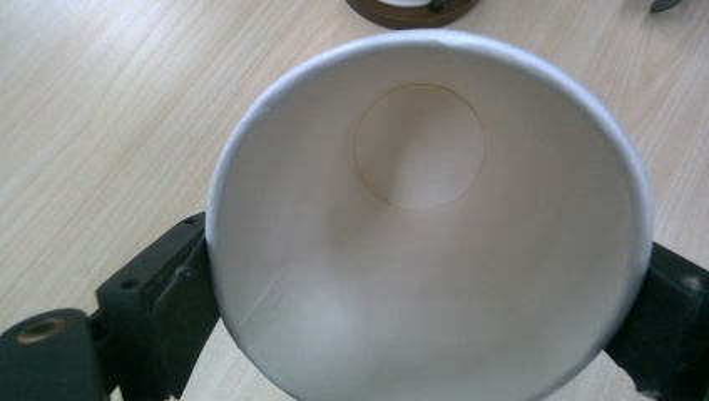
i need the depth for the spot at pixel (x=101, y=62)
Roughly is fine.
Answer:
24 centimetres
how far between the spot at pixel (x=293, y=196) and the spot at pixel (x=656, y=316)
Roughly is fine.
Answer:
8 centimetres
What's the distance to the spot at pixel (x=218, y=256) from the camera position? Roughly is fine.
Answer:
8 centimetres
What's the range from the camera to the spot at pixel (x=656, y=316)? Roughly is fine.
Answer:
7 centimetres
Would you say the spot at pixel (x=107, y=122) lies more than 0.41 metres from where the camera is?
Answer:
no
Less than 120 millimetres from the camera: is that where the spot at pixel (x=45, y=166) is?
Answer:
no
